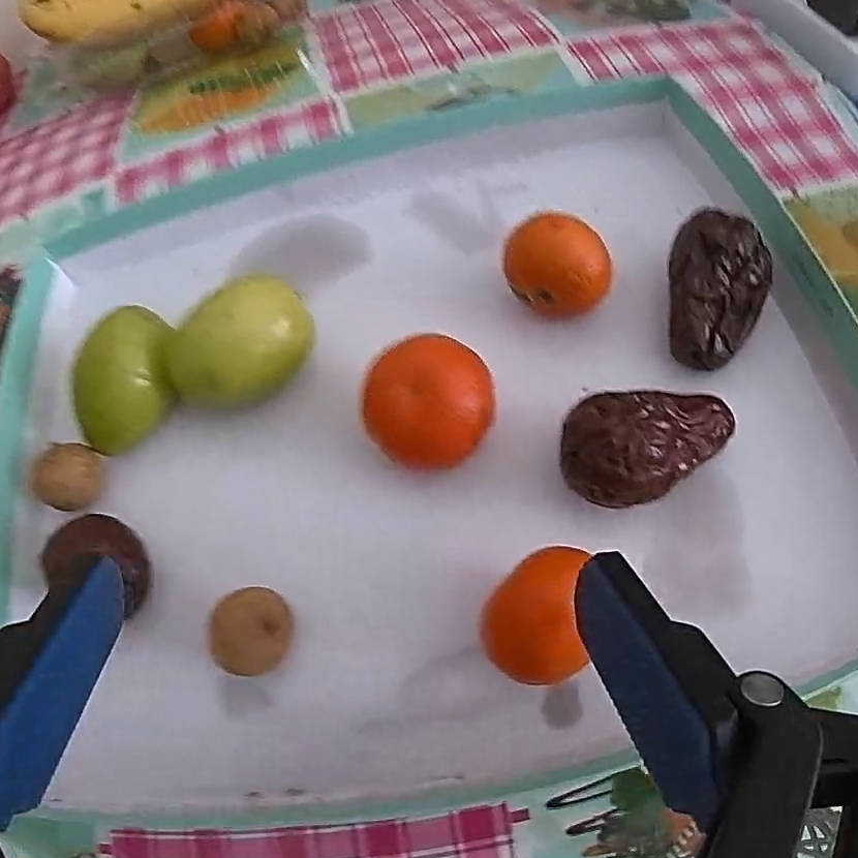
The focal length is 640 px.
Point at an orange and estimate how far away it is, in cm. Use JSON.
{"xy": [430, 398], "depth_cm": 17.0}
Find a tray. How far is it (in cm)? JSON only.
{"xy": [809, 547], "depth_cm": 14.9}
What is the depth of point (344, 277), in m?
0.24
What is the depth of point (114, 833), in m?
0.15
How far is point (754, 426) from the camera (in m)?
0.17
